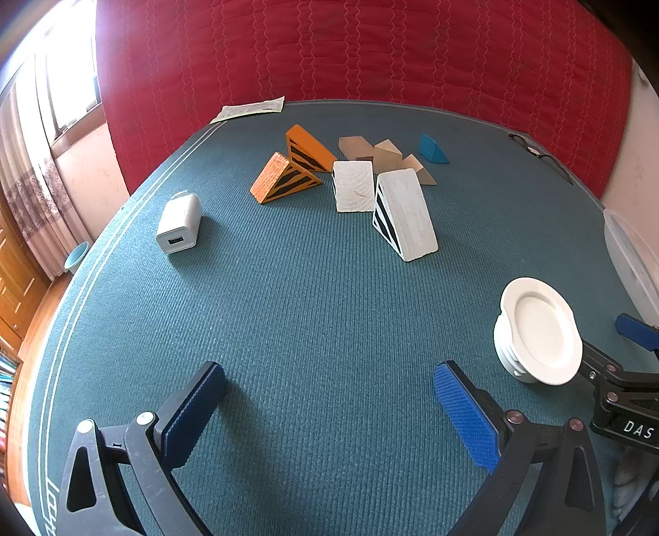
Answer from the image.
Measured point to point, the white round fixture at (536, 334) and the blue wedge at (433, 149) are 221 mm apart.
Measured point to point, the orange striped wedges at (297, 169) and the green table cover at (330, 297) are 114 mm apart.
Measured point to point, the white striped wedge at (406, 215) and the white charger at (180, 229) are 152 mm apart.
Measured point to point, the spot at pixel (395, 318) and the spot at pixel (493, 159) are 318 mm apart.
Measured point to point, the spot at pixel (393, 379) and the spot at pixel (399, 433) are 26 mm apart.
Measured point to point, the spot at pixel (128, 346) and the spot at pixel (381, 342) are 150 mm apart.
